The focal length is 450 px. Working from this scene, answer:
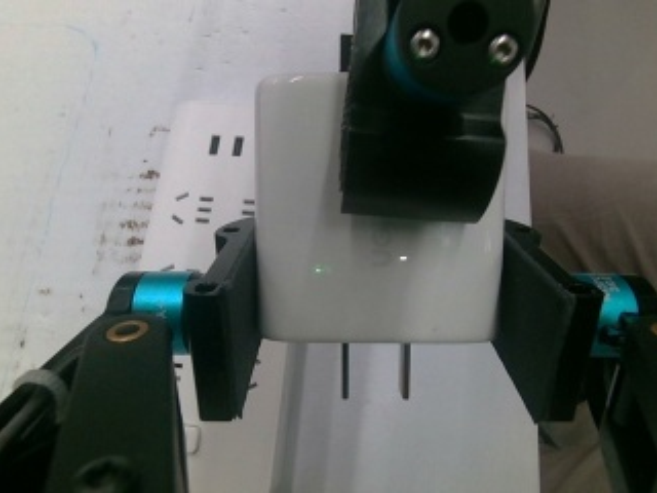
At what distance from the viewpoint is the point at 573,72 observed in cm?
100.7

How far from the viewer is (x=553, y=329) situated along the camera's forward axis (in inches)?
2.87

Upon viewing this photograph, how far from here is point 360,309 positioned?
3.62 inches

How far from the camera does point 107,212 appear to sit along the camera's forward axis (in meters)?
0.28

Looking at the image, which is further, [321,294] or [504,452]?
[504,452]

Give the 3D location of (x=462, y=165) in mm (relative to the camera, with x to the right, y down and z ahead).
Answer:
(23, -14, 75)

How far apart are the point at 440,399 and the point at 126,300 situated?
19.6 cm

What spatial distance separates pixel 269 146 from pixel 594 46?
3.987 ft

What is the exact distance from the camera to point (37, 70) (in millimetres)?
321

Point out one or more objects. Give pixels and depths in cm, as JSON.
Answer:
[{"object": "white power strip", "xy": [206, 185], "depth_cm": 25.1}, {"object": "white charger plug", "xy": [374, 247], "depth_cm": 9.0}]

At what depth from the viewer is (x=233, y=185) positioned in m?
0.25

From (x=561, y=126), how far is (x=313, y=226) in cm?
104.9

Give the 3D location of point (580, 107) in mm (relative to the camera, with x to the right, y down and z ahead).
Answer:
(559, -308, 979)

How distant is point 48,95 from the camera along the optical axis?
313 mm

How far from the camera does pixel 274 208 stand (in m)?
0.09

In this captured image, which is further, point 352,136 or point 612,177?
point 612,177

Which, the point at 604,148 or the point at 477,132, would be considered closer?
the point at 477,132

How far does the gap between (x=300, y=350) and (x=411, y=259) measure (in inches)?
6.79
